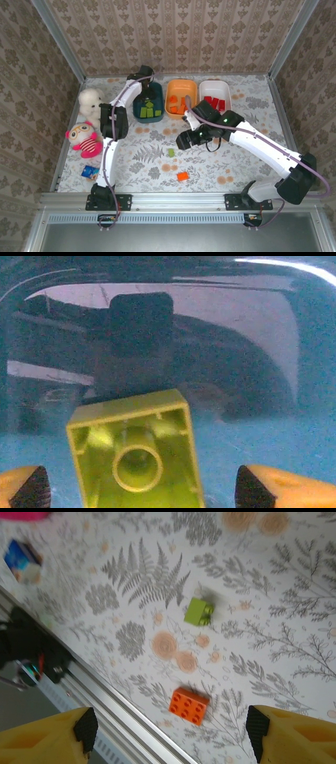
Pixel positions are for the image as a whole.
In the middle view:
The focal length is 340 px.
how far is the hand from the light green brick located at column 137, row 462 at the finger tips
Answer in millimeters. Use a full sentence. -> The light green brick located at column 137, row 462 sits 5mm from the gripper's fingertips.
